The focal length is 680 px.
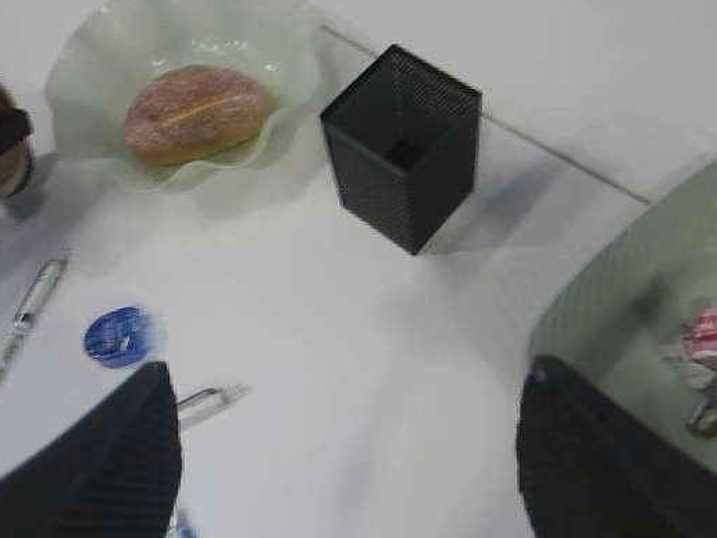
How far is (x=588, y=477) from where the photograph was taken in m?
0.09

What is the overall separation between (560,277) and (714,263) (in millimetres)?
98

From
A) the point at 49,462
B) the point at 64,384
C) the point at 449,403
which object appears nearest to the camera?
the point at 49,462

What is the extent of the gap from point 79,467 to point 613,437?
0.220 ft

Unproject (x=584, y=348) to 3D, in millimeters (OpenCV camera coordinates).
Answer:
(143, 50, 438)

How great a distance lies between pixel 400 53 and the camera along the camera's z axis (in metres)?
0.44

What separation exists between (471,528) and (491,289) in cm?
15.2

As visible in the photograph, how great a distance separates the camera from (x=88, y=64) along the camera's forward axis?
0.56 m

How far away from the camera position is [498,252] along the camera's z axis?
479 millimetres

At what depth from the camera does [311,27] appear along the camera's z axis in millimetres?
527

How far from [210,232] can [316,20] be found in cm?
18.7

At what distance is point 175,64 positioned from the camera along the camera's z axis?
59.7cm

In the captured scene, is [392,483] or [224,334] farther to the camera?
[224,334]

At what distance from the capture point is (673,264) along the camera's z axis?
454mm

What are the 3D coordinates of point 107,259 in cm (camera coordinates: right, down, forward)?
(-19.0, -0.8, 51.7)

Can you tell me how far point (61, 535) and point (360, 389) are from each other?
375 mm

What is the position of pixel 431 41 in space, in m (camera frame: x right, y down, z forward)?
(0.062, -0.194, 0.573)

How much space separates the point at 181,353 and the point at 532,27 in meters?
0.38

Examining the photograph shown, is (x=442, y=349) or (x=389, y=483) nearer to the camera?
(x=389, y=483)

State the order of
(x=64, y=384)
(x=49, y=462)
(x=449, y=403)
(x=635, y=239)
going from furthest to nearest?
(x=64, y=384)
(x=449, y=403)
(x=635, y=239)
(x=49, y=462)

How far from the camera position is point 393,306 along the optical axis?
47.0cm

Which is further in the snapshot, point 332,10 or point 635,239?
point 332,10

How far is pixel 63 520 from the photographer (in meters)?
0.08
